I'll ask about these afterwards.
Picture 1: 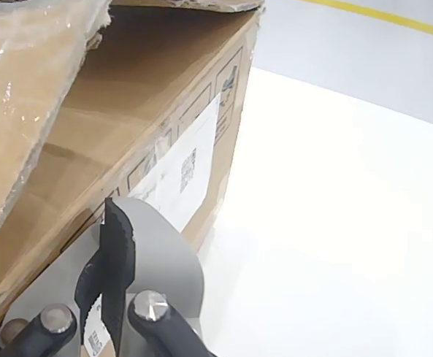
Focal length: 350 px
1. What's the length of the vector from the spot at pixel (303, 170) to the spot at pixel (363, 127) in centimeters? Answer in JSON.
{"answer_cm": 10.0}
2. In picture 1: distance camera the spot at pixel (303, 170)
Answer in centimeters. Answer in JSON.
{"answer_cm": 38.4}
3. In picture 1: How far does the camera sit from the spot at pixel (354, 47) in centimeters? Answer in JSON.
{"answer_cm": 183.2}
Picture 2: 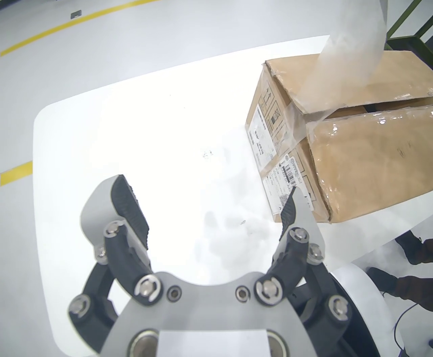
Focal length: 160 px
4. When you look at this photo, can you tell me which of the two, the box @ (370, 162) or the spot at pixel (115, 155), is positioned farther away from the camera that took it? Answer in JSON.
{"answer": "spot at pixel (115, 155)"}
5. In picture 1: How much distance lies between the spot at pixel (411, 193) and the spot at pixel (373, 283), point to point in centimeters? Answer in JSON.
{"answer_cm": 11.2}
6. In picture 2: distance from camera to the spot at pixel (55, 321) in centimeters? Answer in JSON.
{"answer_cm": 28.1}
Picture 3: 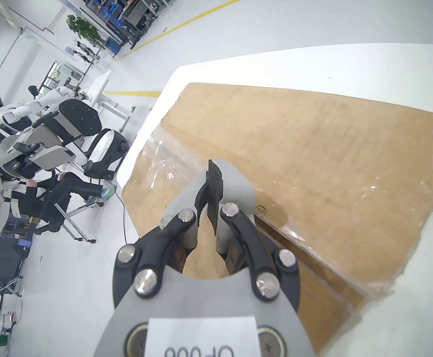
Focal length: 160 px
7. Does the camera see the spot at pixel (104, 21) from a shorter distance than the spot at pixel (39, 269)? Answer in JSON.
{"answer": false}
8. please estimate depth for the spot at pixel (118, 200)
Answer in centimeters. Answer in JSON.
{"answer_cm": 189.5}
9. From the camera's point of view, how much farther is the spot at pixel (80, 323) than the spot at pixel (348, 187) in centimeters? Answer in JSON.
{"answer_cm": 150.2}
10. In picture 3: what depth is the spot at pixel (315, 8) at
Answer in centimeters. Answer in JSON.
{"answer_cm": 111.2}
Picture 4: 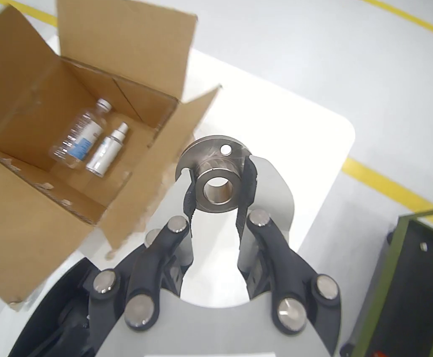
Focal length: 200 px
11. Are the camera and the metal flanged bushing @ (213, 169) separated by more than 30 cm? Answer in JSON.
{"answer": false}
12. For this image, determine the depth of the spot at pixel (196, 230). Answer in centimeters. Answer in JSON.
{"answer_cm": 42.7}
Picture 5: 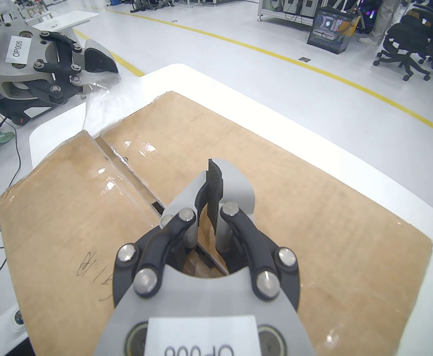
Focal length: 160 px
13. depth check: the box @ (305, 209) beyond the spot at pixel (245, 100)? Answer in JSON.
{"answer": false}
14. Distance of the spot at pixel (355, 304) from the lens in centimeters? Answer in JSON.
{"answer_cm": 8.6}
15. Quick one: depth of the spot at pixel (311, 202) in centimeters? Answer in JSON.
{"answer_cm": 12.4}
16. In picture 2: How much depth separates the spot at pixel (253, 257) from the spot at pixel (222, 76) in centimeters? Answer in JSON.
{"answer_cm": 11.4}
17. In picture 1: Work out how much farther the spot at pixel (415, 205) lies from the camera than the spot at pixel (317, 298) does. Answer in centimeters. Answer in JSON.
{"answer_cm": 7.7}
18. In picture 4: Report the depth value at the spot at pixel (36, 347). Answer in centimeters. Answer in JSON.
{"answer_cm": 63.3}
